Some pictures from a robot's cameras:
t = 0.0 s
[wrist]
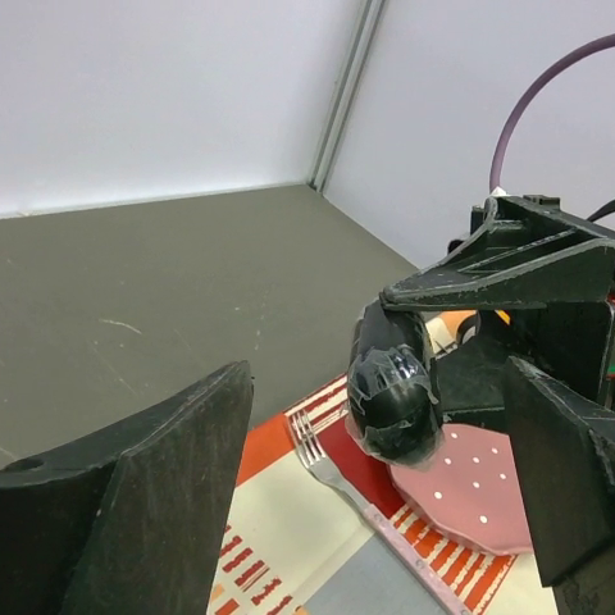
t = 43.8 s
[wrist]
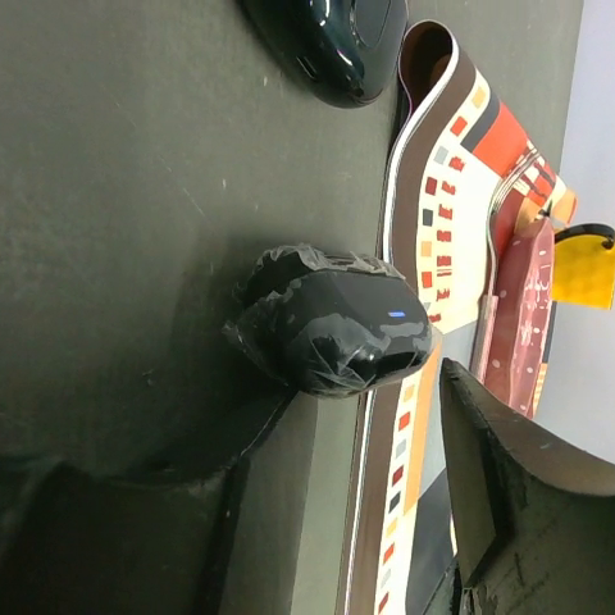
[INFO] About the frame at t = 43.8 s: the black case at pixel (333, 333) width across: 5 centimeters
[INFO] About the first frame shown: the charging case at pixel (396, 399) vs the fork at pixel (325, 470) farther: the fork
